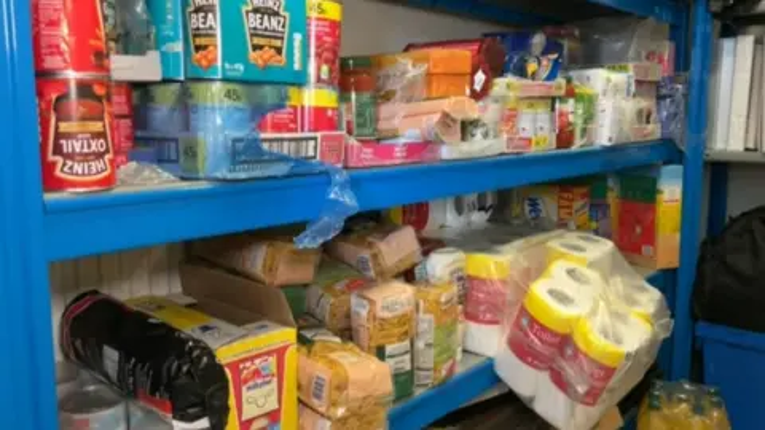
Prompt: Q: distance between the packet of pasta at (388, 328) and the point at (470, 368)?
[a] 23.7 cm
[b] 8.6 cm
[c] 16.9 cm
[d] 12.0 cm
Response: [a] 23.7 cm

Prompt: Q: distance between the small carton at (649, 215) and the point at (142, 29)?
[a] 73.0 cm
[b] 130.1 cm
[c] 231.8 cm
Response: [b] 130.1 cm

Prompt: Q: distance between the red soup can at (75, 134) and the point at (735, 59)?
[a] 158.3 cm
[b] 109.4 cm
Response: [a] 158.3 cm

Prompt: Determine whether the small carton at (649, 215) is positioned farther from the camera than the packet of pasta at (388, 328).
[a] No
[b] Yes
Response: [b] Yes

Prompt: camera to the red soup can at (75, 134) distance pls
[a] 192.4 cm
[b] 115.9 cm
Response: [b] 115.9 cm

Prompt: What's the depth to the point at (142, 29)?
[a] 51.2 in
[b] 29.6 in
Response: [a] 51.2 in

